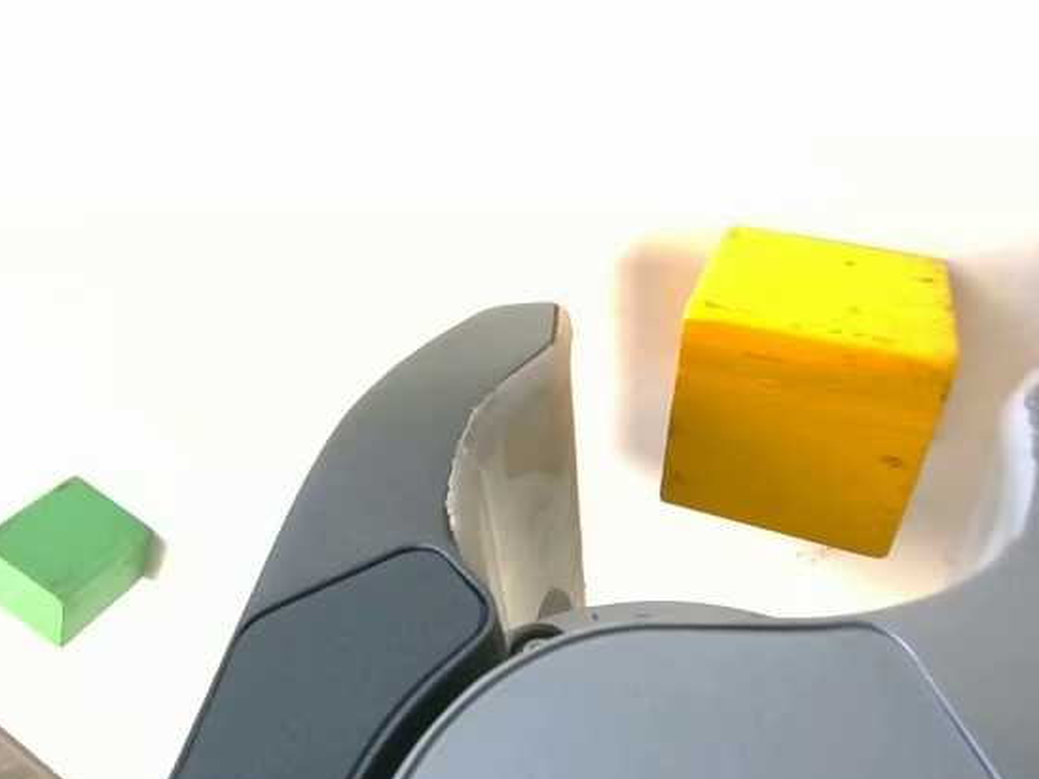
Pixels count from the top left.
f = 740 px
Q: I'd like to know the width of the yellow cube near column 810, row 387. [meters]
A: About 0.040 meters.
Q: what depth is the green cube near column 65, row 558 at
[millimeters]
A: Close to 273 millimeters.
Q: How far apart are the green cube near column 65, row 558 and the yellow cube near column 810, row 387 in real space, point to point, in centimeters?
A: I get 28.2 centimeters.
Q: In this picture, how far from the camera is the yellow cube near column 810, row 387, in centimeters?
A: About 11.5 centimeters.
